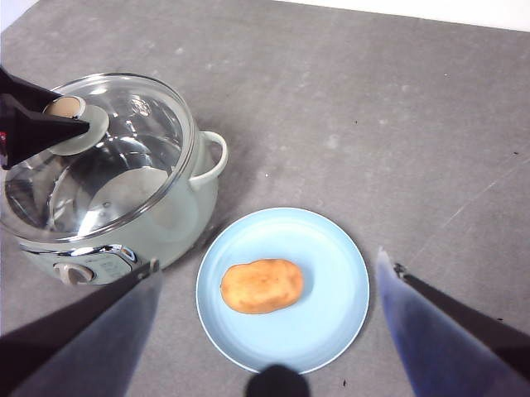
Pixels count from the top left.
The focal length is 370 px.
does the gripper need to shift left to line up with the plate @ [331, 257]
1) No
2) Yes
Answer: 1)
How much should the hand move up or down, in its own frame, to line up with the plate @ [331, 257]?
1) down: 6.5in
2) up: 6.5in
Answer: 1)
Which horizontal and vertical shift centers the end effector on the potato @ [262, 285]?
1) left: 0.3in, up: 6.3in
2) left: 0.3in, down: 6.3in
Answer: 2)
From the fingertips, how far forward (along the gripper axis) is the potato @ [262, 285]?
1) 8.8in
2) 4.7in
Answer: 1)
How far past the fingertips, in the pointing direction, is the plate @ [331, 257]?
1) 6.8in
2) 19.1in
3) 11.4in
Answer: 3)
